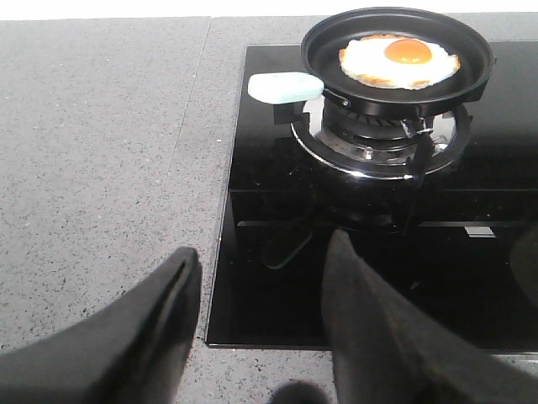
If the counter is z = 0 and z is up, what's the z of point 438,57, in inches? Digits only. 3.0
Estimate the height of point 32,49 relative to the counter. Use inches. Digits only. 0.0
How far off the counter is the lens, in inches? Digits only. 10.8
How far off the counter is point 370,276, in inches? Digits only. 7.3
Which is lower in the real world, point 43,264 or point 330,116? point 43,264
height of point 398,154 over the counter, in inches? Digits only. 0.6
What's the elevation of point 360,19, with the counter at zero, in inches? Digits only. 3.4
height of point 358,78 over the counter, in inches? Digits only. 2.8
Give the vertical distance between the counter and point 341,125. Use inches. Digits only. 1.2
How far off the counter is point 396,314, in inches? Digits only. 7.6
